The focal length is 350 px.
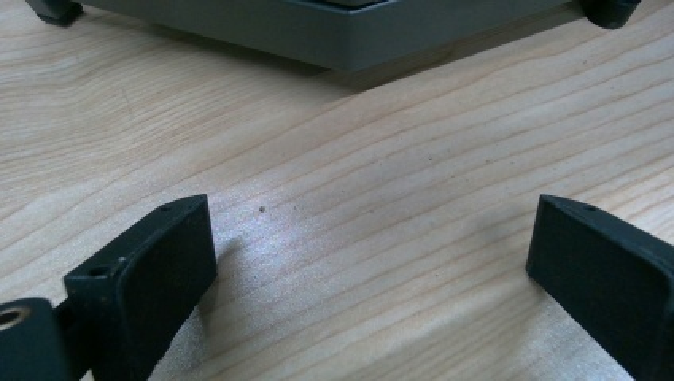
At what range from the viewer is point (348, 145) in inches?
6.39

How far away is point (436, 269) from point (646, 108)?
14.6 cm

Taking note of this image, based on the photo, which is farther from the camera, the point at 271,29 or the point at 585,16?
the point at 585,16

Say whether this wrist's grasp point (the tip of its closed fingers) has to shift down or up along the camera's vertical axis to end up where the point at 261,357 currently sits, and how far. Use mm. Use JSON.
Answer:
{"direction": "down", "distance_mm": 50}

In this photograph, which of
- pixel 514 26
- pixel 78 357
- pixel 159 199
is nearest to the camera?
pixel 78 357

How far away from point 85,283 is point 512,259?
0.451 ft

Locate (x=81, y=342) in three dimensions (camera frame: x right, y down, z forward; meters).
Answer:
(-0.046, 0.027, 0.062)

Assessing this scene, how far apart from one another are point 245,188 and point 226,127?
0.035 m

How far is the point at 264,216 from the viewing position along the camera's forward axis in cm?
14.5

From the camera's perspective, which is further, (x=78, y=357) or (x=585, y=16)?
(x=585, y=16)

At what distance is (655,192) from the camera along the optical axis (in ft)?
0.500

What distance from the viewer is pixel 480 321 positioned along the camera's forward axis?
12.7 centimetres

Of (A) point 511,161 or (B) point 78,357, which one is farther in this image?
(A) point 511,161

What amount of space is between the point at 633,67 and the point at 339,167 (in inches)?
6.84

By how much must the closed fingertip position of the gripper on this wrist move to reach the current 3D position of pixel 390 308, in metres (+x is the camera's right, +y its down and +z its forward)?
(0.010, 0.036, 0.014)

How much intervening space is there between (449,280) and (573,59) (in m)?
0.149

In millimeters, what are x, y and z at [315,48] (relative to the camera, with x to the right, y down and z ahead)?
(-10, -63, 151)

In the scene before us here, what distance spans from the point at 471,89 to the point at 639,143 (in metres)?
0.084

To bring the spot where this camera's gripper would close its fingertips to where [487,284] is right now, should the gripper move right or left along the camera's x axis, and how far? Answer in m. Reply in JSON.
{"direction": "right", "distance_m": 0.048}

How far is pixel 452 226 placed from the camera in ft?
0.465

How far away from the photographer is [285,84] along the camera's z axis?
179 mm

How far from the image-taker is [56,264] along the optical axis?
5.26 inches

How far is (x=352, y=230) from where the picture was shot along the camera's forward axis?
143mm

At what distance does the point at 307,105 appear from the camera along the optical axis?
0.569ft

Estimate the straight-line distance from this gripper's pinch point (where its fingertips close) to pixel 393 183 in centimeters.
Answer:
4.4

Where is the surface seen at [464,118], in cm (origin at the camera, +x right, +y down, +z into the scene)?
(6.4, -3.6, 17.3)

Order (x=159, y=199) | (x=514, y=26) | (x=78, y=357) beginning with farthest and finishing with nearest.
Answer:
(x=514, y=26)
(x=159, y=199)
(x=78, y=357)
